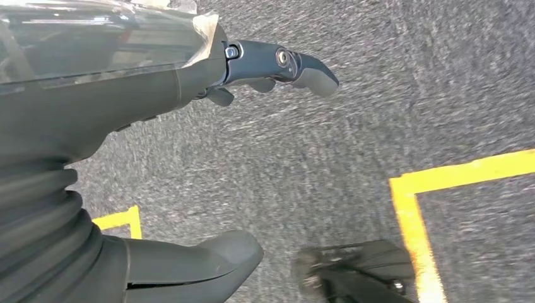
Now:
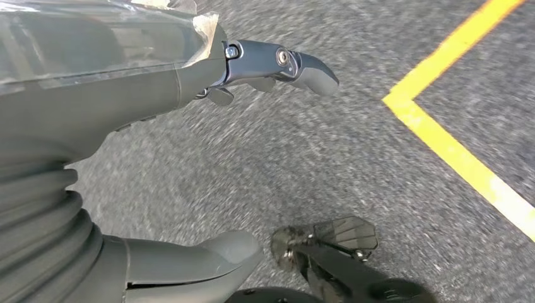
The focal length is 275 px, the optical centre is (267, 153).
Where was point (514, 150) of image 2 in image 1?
out of view
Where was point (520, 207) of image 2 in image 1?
out of view
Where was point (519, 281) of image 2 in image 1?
out of view
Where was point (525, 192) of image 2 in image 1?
out of view
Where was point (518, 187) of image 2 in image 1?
out of view
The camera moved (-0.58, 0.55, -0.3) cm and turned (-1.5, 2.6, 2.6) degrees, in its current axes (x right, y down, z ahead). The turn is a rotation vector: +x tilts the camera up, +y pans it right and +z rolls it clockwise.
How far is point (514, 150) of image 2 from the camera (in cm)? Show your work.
Same point in image 1: out of view, so can't triangulate
Depth: about 31.2 cm
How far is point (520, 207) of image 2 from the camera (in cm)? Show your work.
Same point in image 1: out of view, so can't triangulate
Depth: about 30.5 cm
